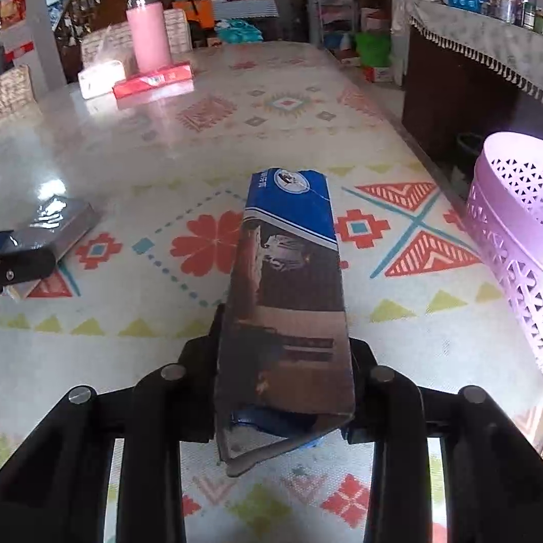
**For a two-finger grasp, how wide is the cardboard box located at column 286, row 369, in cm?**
~3.3 centimeters

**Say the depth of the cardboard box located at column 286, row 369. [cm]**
~7.0 centimeters

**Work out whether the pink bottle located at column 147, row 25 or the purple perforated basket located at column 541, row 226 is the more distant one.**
The pink bottle

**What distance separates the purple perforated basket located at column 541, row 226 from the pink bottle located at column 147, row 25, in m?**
~0.612 meters

